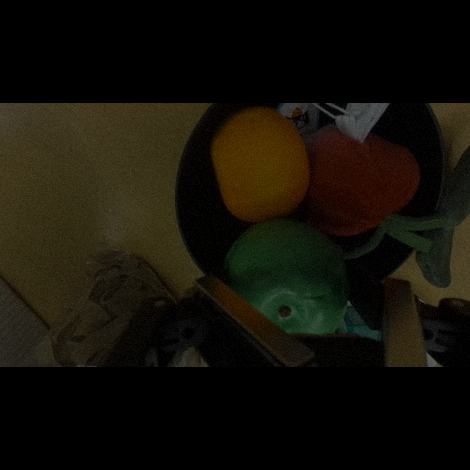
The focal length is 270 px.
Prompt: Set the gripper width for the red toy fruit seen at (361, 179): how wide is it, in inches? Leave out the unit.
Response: 2.6

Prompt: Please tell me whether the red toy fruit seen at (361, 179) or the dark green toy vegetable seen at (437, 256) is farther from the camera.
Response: dark green toy vegetable

